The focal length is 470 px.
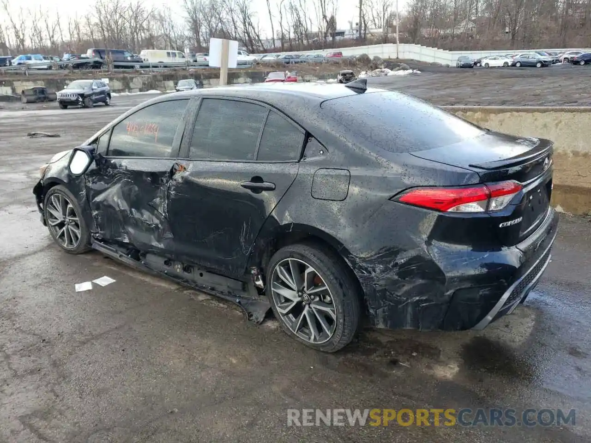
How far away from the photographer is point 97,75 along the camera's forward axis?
43.2 metres

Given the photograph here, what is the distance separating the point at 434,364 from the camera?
3.07 m

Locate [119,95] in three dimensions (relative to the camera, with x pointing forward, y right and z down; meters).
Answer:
(41.56, -15.44, -11.10)

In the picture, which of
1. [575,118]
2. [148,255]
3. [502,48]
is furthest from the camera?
[502,48]

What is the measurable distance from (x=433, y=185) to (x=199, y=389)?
186cm

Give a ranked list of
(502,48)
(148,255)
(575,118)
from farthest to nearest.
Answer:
(502,48), (575,118), (148,255)

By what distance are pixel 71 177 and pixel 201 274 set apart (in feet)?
6.33

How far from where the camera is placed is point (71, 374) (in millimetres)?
3084

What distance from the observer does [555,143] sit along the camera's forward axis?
5840 millimetres

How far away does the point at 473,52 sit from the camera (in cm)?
6681

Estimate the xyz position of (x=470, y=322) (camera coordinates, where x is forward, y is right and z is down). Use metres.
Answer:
(2.75, 1.01, 0.59)

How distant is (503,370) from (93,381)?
8.49 ft

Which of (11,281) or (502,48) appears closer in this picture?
(11,281)

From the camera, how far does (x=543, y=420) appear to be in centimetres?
254

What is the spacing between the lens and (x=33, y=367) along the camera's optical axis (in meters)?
3.18

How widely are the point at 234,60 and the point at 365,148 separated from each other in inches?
285

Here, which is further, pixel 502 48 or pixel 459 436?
pixel 502 48

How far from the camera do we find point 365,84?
3807 mm

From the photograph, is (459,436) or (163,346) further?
(163,346)

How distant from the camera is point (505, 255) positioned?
2.71m

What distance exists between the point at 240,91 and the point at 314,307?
5.83 ft

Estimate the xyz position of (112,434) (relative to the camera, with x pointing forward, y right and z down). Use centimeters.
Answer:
(255, -99, 115)

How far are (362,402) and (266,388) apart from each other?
0.58m
